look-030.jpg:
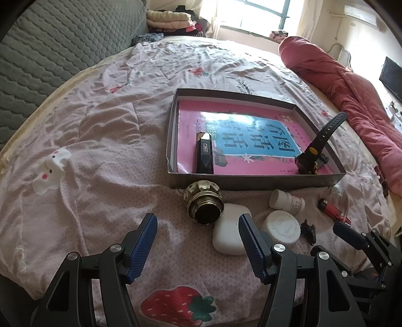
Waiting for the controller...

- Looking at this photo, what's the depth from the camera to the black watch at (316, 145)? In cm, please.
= 18.1
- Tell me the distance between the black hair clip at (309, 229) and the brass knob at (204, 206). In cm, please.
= 14.4
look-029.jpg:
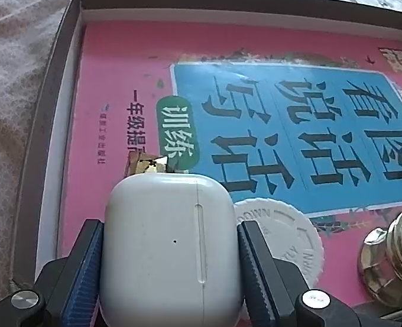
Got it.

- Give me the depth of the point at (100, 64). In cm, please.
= 21.5
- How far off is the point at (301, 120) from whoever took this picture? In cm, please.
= 20.9
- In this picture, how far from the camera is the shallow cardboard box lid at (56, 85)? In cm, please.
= 17.7
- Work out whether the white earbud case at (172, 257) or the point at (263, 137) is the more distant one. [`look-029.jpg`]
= point at (263, 137)
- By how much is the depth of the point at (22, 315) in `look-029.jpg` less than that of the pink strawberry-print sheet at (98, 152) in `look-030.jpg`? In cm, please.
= 13.0
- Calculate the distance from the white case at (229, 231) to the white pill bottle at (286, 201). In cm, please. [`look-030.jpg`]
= 8.6
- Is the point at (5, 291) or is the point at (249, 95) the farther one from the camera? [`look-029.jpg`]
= point at (249, 95)
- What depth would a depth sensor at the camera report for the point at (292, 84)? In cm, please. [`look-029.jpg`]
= 22.9
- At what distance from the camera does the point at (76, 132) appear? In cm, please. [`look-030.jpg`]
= 22.6
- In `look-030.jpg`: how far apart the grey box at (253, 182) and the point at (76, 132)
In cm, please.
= 30.6
